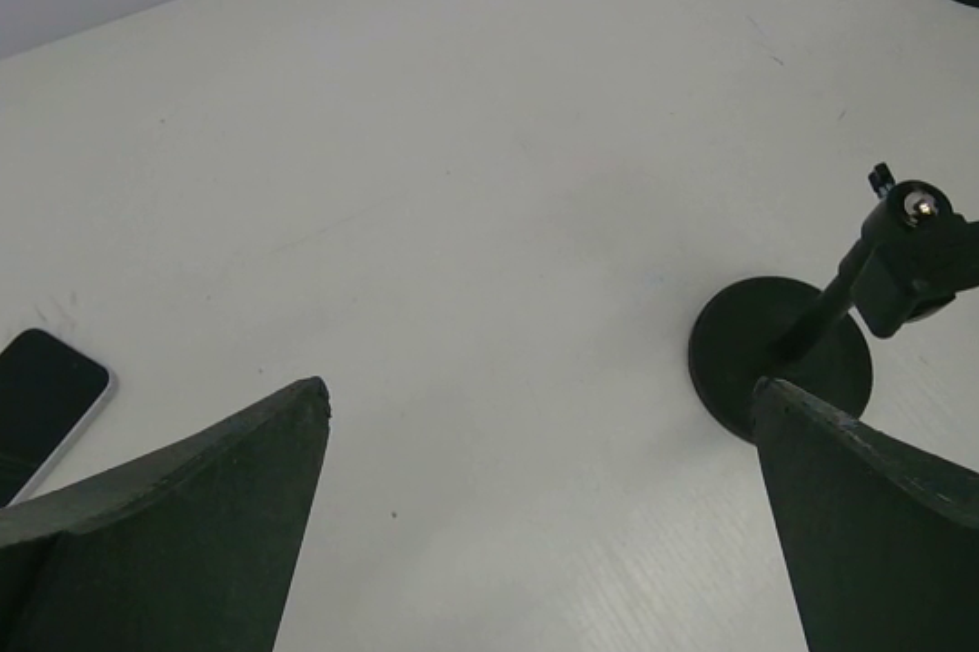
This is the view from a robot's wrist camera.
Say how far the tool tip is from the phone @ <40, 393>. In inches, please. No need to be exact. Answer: 15 in.
